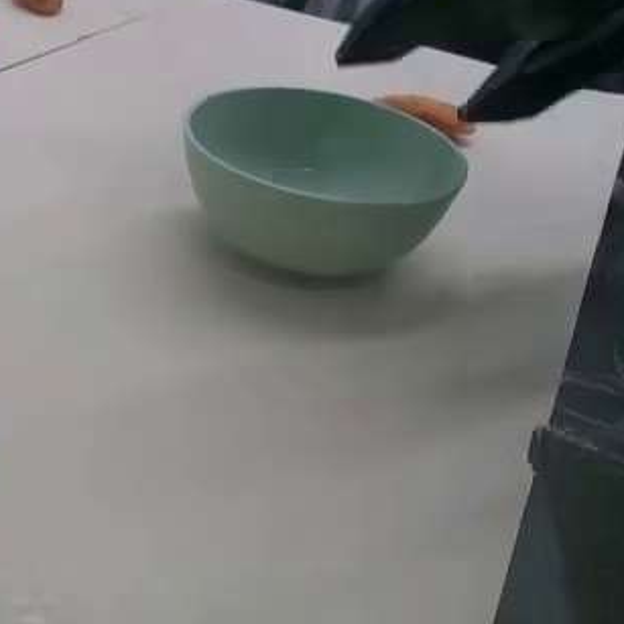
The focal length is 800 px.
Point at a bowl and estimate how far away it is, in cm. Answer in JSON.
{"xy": [324, 175], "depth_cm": 41.3}
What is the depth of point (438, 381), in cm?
31.4
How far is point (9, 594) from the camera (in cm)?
21.5
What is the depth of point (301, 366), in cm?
30.8
